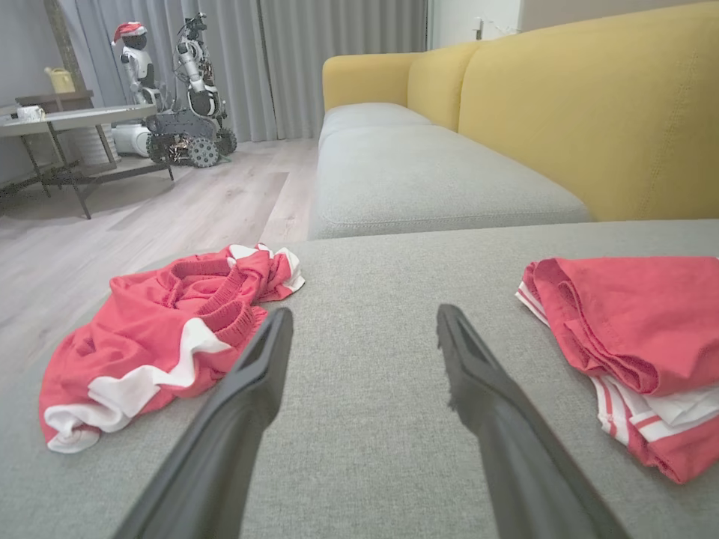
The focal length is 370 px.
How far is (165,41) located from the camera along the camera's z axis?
3.259 m

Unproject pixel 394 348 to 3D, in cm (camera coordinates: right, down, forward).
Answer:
(2.8, 6.4, 29.6)

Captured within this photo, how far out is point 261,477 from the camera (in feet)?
0.701

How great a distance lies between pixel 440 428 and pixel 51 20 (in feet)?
12.350

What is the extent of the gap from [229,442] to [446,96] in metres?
1.923

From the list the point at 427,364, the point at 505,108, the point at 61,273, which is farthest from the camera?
the point at 61,273

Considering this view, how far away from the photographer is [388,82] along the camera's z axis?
2.683 metres

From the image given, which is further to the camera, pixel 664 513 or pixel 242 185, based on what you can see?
pixel 242 185

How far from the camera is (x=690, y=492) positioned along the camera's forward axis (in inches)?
7.55

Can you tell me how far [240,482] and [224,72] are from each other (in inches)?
157.35

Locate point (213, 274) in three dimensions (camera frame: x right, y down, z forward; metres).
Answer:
(-0.157, 0.005, 0.396)

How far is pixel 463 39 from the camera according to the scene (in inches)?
93.66

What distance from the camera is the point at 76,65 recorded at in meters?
2.691

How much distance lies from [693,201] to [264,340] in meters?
0.853

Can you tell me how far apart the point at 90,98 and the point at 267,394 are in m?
3.445

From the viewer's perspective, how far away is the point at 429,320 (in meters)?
0.324

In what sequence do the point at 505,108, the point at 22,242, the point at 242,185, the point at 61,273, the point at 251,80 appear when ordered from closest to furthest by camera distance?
the point at 505,108 < the point at 61,273 < the point at 22,242 < the point at 242,185 < the point at 251,80

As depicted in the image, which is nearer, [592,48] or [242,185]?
[592,48]

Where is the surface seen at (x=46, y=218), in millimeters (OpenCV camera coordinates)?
(-1586, -257, 1823)

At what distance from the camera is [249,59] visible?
11.027 feet

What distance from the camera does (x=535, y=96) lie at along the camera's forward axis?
0.993 metres

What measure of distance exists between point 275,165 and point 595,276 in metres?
2.594
